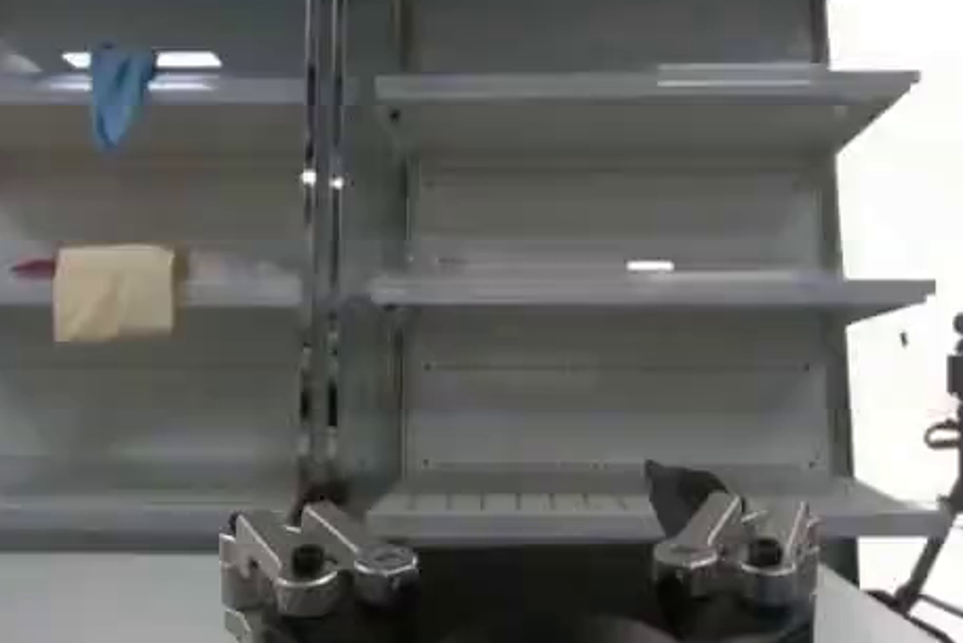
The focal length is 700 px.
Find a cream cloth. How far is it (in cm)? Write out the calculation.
Pixel: (112, 279)
Opposite edges: (55, 293), (173, 293)
Size in the image = 173 − 55 = 118 px
Physical size ≈ 19.3 cm
Depth = focal length × physical size ÷ size in the image = 700 × 19.3 ÷ 118 = 114.5 cm
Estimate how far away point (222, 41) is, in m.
1.577
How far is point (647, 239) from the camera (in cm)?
149.8
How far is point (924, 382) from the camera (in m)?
1.438
